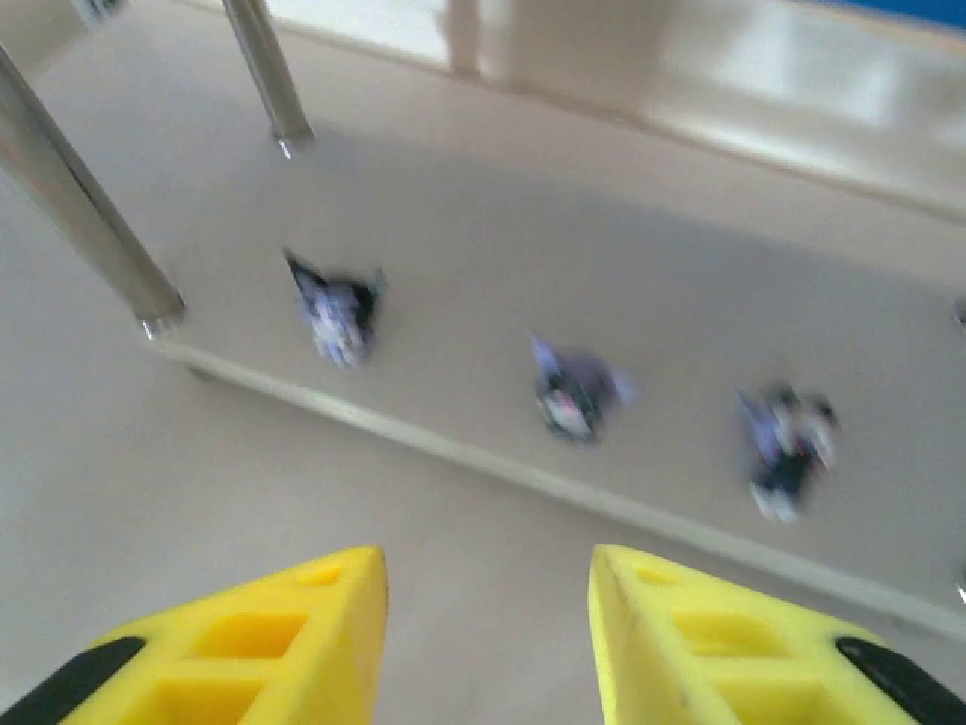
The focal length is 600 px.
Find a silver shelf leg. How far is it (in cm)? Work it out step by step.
Location: (38, 157)
Edge pixels: (48, 214), (96, 180)
Apparent size = sqrt((96 - 48)^2 + (214 - 180)^2) = 59 px
Physical size ≈ 2.5 cm
Depth = focal length * physical size / apparent size = 600 * 2.5 / 59 = 25.4 cm
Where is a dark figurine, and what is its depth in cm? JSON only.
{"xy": [578, 388], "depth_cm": 26.9}
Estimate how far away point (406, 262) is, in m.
0.369
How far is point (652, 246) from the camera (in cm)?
37.5
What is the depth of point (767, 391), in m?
0.326
